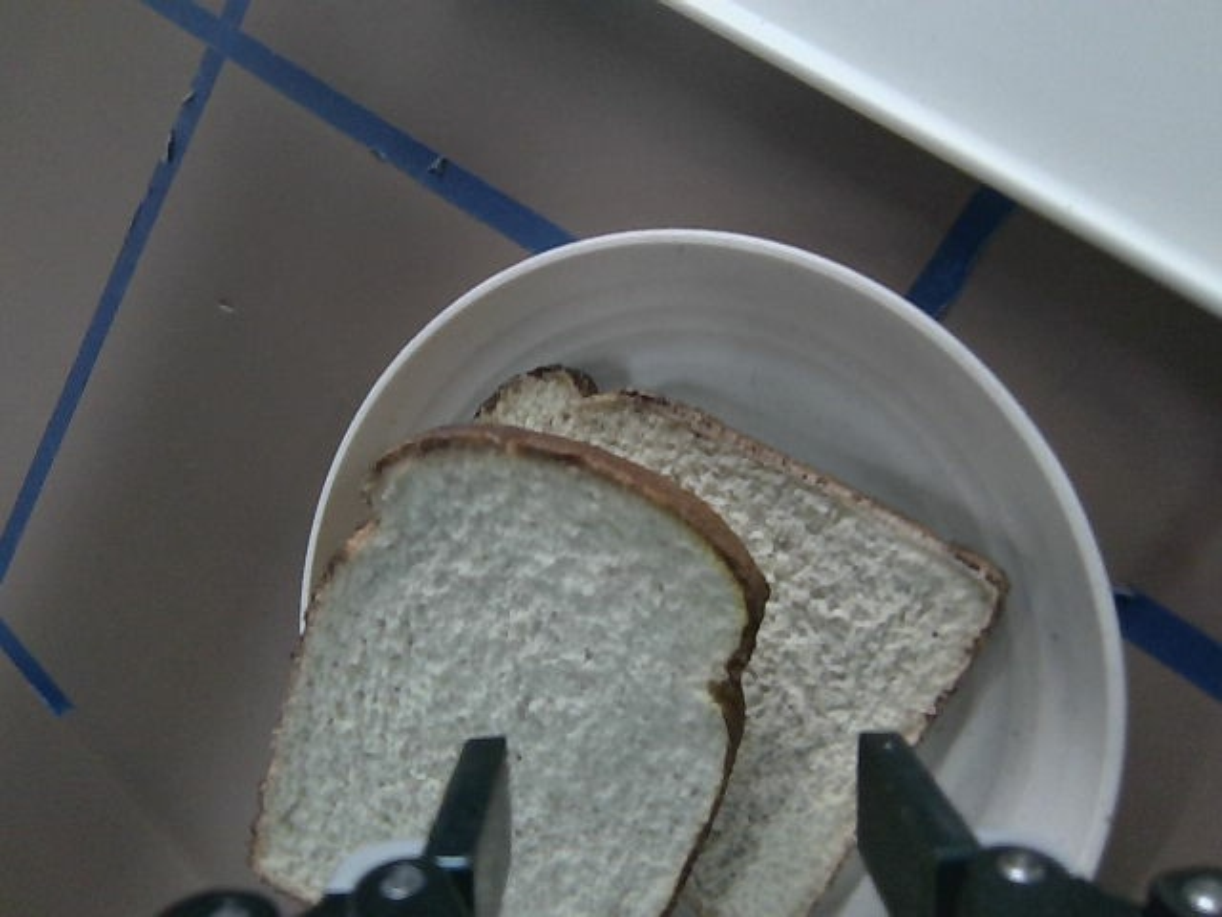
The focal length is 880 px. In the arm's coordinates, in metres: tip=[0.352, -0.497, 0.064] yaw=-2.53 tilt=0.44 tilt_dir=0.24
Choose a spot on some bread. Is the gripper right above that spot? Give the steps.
Bread: at (537, 593)
Where the gripper would land: (724, 748)
Gap right in the picture: about -0.036 m
Gap up in the picture: about 0.032 m
Picture right, in the arm's axes = (cos(yaw), sin(yaw)) = (cos(-2.53), sin(-2.53)) = (-0.819, -0.574)
Picture up, in the arm's axes = (-sin(yaw), cos(yaw)) = (0.574, -0.819)
Move = gap right * picture right + gap up * picture up = -0.036 * (-0.819, -0.574) + 0.032 * (0.574, -0.819) = (0.048, -0.006) m
New position = tip + move = (0.352, -0.497) + (0.048, -0.006) = (0.400, -0.503) m
Length of the move = sqrt(0.048^2 + (-0.006)^2) = 0.048 m
Lined up (within 0.02 m)? 0.048 >= 0.02, so no
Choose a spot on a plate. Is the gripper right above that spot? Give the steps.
Plate: at (760, 333)
Where the gripper would land: (724, 748)
Gap right in the picture: about 0.005 m
Gap up in the picture: about 0.089 m
Picture right, in the arm's axes = (cos(yaw), sin(yaw)) = (cos(-2.53), sin(-2.53)) = (-0.819, -0.574)
Picture up, in the arm's axes = (-sin(yaw), cos(yaw)) = (0.574, -0.819)
Move = gap right * picture right + gap up * picture up = 0.005 * (-0.819, -0.574) + 0.089 * (0.574, -0.819) = (0.047, -0.076) m
New position = tip + move = (0.352, -0.497) + (0.047, -0.076) = (0.399, -0.573) m
Length of the move = sqrt(0.047^2 + (-0.076)^2) = 0.089 m
Lined up (within 0.02 m)? 0.089 >= 0.02, so no
